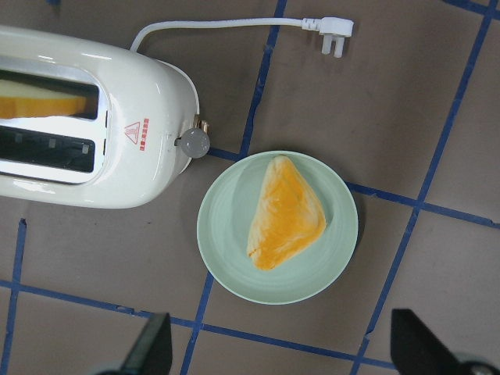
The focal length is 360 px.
Question: Give me the in-plane correction for aiming the gripper at the small round silver knob at (x=194, y=142). Measure in meters. Reply in plain English.
Answer: The end effector points straight at the small round silver knob at (x=194, y=142) after shifting 0.059 metres to the left and 0.079 metres up.

Question: Need depth of the small round silver knob at (x=194, y=142) from the camera. Measure in meters. Reply in plain English.
Answer: The distance between the camera and the small round silver knob at (x=194, y=142) comes out to 0.294 metres.

